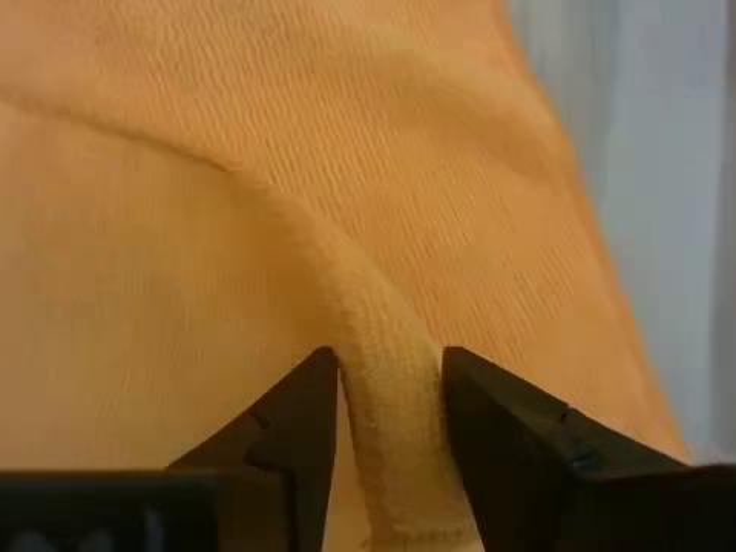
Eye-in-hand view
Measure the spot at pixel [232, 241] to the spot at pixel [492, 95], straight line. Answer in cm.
7.9 cm.
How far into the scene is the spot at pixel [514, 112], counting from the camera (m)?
0.136 m.
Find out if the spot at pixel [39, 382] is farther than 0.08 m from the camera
Yes.
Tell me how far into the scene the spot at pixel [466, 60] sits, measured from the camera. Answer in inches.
5.3 in.
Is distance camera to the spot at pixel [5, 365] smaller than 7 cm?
No.
